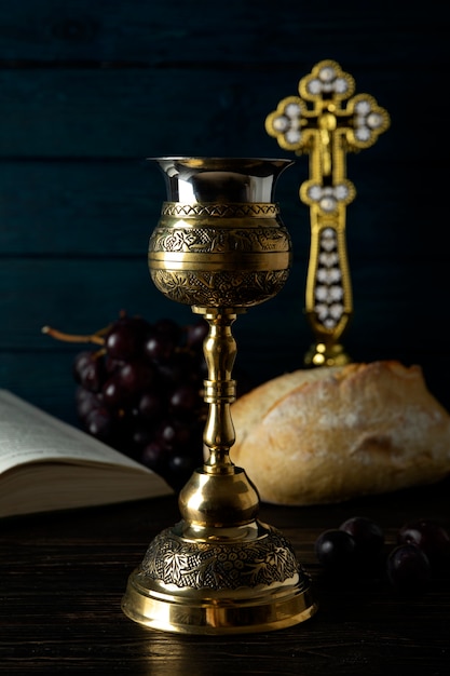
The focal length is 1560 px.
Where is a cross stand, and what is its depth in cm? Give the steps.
Position in the image: (328, 191)
Opposite edges: (326, 59), (328, 364)
Span in the image = √((328 − 326)² + (364 − 59)²) = 305 px
Physical span ≈ 19.7 cm
Depth = focal length × physical span / span in the image = 1560 × 19.7 / 305 = 100.8 cm
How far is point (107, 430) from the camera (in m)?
0.991
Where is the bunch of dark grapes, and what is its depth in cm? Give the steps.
Position in the image: (145, 391)
Opposite edges: (114, 322), (181, 486)
Span in the image = √((181 − 114)² + (486 − 322)²) = 177 px
Physical span ≈ 11.2 cm
Depth = focal length × physical span / span in the image = 1560 × 11.2 / 177 = 98.7 cm
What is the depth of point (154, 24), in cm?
107.6
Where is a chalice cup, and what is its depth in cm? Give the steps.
Position in the image: (219, 497)
Opposite edges: (219, 160), (219, 633)
Span in the image = 633 − 160 = 473 px
Physical span ≈ 21.1 cm
Depth = focal length × physical span / span in the image = 1560 × 21.1 / 473 = 69.6 cm
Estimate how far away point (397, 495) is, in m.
0.928
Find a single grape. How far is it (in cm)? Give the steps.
Position in the image: (408, 569)
Opposite edges: (398, 545), (419, 592)
Span in the image = √((419 − 398)² + (592 − 545)²) = 51 px
Physical span ≈ 2.4 cm
Depth = focal length × physical span / span in the image = 1560 × 2.4 / 51 = 73.4 cm
